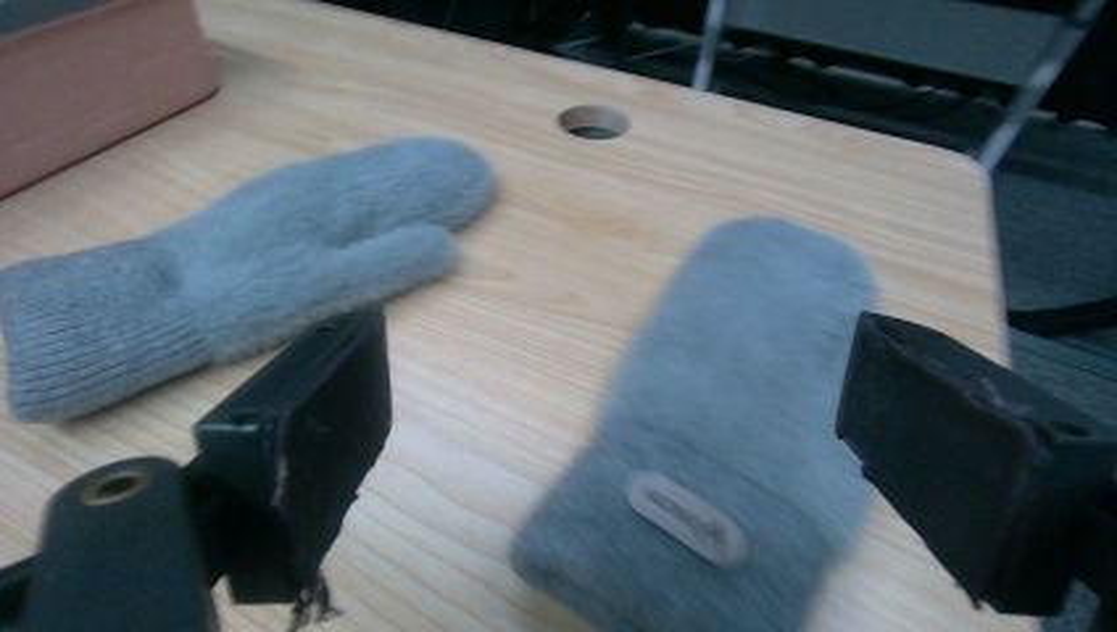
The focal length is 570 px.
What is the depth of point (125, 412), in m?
0.221
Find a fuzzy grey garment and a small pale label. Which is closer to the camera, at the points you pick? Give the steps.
Fuzzy grey garment: pixel (720, 412), depth ≈ 19.6 cm
Small pale label: pixel (662, 499), depth ≈ 17.1 cm
Comparison: 17.1 < 19.6
Closer to the camera: small pale label
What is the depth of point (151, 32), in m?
0.337
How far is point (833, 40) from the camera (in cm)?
134.1
